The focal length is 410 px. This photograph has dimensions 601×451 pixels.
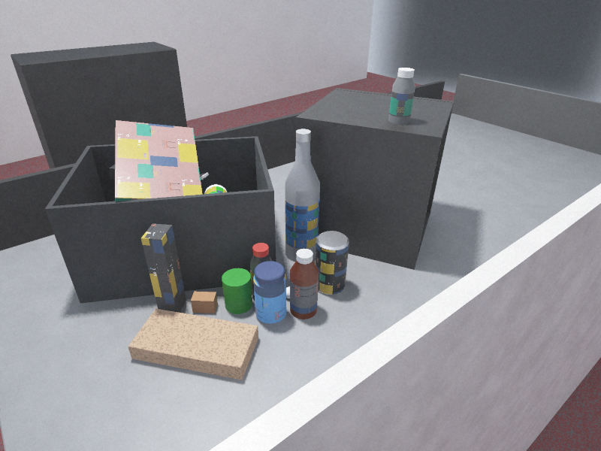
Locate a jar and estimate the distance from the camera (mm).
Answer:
[270, 292], 729 mm

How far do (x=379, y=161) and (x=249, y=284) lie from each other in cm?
35.8

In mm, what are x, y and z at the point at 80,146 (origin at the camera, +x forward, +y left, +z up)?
(1704, 926, 330)

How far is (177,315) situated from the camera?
29.56 inches

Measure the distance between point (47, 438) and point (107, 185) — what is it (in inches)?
23.30

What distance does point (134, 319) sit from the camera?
30.93 inches

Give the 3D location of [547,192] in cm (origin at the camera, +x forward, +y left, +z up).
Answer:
(125.7, -76.5, 10.4)

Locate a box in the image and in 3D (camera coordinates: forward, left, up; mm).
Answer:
(155, 161), at (798, 286, 125)

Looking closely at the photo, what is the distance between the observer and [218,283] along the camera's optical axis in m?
0.860

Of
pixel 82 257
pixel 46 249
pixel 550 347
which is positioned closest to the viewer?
pixel 550 347

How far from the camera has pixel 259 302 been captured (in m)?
0.751

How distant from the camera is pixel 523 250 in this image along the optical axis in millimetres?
384

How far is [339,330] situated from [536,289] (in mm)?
392

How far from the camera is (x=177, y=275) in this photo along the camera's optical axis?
2.540 ft

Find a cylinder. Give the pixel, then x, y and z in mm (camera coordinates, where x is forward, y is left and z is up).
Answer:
(237, 291), at (769, 119, -124)

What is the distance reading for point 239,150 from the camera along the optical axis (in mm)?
1019

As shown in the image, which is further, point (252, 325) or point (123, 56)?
point (123, 56)

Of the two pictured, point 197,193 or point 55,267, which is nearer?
point 197,193

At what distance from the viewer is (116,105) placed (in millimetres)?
1723

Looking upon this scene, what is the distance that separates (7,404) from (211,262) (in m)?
0.393
